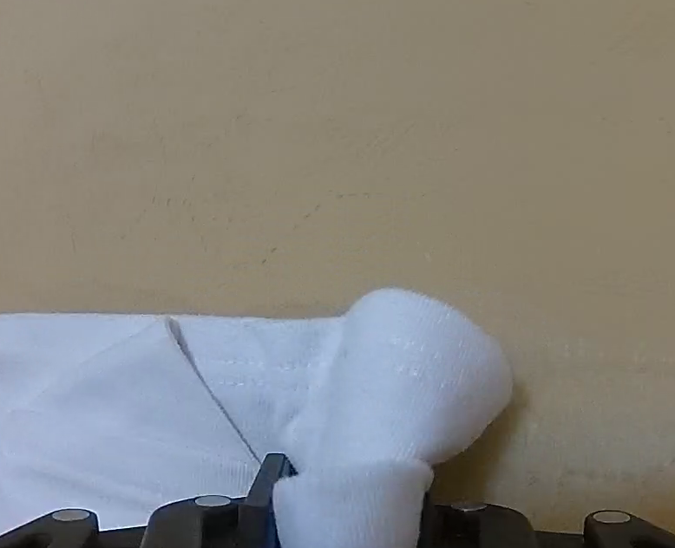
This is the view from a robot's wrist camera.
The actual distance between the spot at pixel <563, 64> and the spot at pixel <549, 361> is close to 7.6 centimetres.
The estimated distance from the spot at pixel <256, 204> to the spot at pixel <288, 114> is 3.0 centimetres.
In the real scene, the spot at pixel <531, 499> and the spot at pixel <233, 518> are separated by 7.1 centimetres, point to point.
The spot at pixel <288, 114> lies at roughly 19.7 centimetres from the camera.
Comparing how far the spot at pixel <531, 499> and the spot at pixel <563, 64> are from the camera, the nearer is the spot at pixel <531, 499>.
